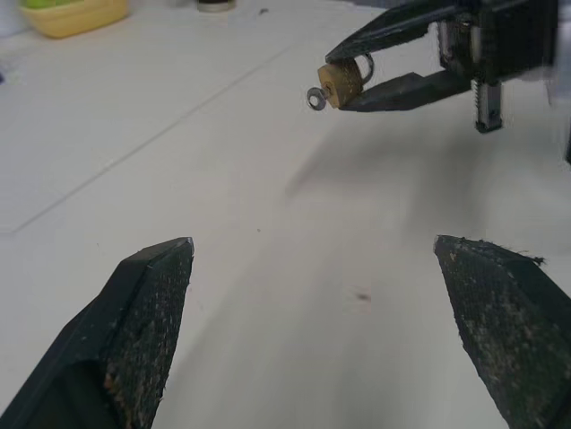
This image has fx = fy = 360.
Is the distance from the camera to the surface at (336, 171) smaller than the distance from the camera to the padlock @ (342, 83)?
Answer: no
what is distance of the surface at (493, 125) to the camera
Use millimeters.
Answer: 196 millimeters
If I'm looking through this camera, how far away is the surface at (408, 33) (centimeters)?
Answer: 17.8 centimeters
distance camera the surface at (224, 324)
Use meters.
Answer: 0.187 meters
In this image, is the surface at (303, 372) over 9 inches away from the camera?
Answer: no
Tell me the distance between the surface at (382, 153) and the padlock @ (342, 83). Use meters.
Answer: 0.102 meters
